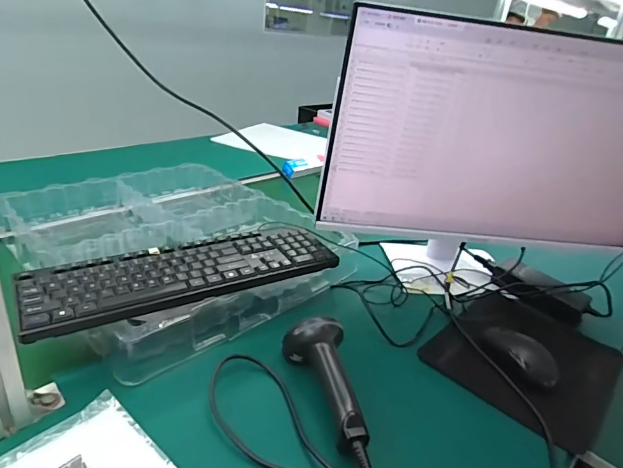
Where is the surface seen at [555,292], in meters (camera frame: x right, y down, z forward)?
(0.404, 0.098, 0.743)

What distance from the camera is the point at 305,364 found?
0.538 m

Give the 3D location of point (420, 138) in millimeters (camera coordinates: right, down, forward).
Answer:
(150, -133, 615)

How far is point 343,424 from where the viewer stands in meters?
0.432

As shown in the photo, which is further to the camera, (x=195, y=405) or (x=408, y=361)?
(x=408, y=361)

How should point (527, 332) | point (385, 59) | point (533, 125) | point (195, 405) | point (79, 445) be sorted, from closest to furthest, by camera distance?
point (79, 445)
point (195, 405)
point (385, 59)
point (527, 332)
point (533, 125)

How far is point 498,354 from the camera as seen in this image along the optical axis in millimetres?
598

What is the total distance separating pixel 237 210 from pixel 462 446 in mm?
554

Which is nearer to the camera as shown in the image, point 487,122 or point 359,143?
point 359,143

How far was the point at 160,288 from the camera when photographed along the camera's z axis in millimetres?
521

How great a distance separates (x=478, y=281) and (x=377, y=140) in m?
0.343

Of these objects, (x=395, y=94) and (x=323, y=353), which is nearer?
(x=323, y=353)

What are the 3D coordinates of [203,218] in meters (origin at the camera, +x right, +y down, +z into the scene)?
(-0.195, -0.028, 0.789)

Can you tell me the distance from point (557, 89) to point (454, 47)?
278mm

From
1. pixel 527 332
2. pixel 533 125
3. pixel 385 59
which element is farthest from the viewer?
pixel 533 125

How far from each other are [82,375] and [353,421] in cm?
30.7

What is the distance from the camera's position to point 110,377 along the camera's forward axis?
0.487 meters

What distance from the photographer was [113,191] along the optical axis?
0.877 m

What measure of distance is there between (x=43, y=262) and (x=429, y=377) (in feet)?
1.850

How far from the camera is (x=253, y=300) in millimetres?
648

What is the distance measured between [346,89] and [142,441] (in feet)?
1.538

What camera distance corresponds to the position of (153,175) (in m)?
0.942

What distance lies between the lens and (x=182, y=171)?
3.338 feet
